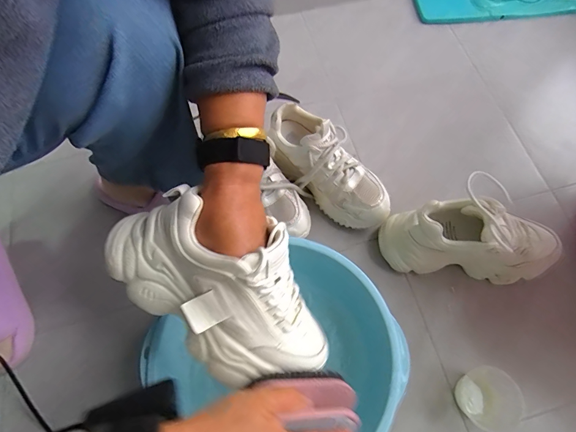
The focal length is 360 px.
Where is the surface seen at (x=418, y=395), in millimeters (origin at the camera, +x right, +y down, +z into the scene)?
(185, 254, 495)

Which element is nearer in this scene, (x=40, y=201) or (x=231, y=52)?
(x=231, y=52)

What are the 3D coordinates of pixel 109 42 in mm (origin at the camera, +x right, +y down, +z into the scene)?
(-128, -125, 268)

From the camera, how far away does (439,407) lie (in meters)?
0.49

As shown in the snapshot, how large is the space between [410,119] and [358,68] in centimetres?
16.1

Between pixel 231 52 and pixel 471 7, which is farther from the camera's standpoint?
pixel 471 7

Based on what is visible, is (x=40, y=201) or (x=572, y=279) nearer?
(x=572, y=279)

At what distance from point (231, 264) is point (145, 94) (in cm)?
16.2

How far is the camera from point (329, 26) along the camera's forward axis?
77.5 cm

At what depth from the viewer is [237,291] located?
33.0 cm

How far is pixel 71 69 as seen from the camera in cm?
27.6

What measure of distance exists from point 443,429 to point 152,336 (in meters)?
0.40

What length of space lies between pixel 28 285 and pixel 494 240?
2.274ft

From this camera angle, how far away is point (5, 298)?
537 millimetres

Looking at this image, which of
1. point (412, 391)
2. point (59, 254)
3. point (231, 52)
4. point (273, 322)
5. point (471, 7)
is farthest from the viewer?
point (471, 7)

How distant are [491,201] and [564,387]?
0.939ft

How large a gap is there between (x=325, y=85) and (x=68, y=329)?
0.61 metres

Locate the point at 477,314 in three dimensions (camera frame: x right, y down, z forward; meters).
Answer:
(0.290, 0.150, 0.531)

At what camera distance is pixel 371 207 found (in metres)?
0.53

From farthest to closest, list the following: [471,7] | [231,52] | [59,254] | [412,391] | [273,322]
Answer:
[471,7]
[59,254]
[412,391]
[273,322]
[231,52]

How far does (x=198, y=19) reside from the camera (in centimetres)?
29.4

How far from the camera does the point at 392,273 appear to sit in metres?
0.56

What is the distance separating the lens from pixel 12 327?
0.53 m
